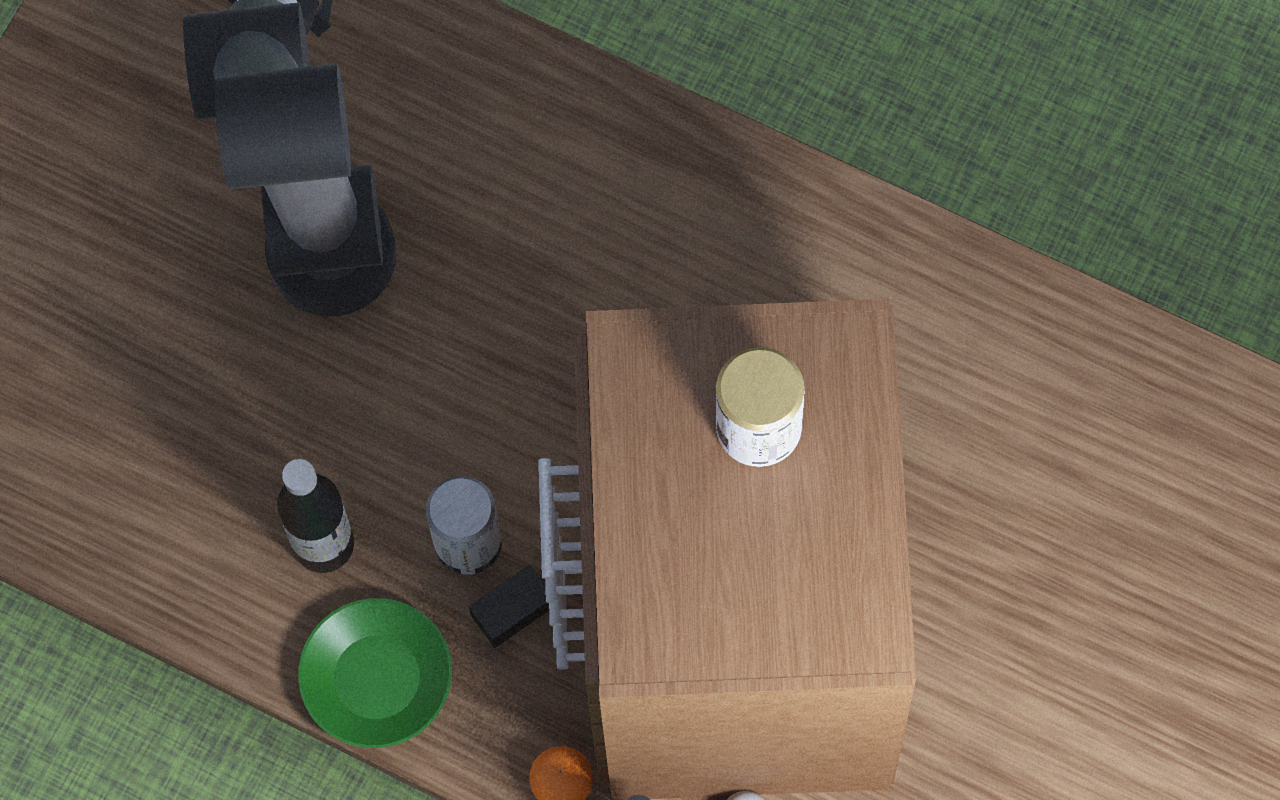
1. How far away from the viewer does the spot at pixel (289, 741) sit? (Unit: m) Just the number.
4.29
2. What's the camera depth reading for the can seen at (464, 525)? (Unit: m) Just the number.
3.55
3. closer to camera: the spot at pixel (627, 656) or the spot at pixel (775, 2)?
spot at pixel (627, 656)
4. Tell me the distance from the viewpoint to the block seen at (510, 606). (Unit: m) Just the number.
3.61
